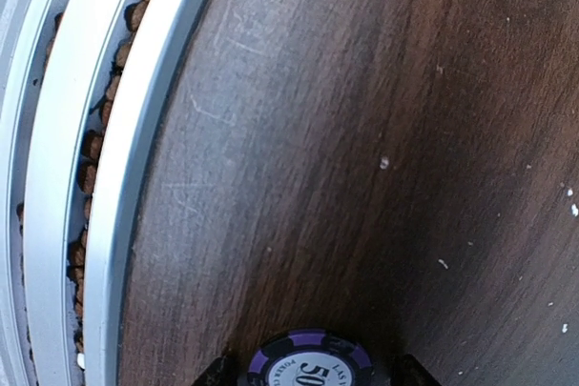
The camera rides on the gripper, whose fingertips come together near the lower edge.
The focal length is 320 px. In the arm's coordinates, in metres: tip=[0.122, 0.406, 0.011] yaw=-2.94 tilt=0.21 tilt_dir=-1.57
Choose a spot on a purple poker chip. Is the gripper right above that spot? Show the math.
Purple poker chip: at (310, 374)
Spot straight below the gripper: (315, 373)
Error right in the picture ≈ -0.002 m
Error up in the picture ≈ 0.001 m
Picture right, in the arm's axes = (cos(yaw), sin(yaw)) = (cos(-2.94), sin(-2.94)) = (-0.980, -0.200)
Picture up, in the arm's axes = (-sin(yaw), cos(yaw)) = (0.200, -0.980)
Move = error right * picture right + error up * picture up = -0.002 * (-0.980, -0.200) + 0.001 * (0.200, -0.980) = (0.002, -0.001) m
New position = tip + move = (0.122, 0.406) + (0.002, -0.001) = (0.124, 0.405) m
Distance to move = sqrt(0.002^2 + (-0.001)^2) = 0.002 m
Lined up (within 0.02 m)? 0.002 < 0.02, so yes
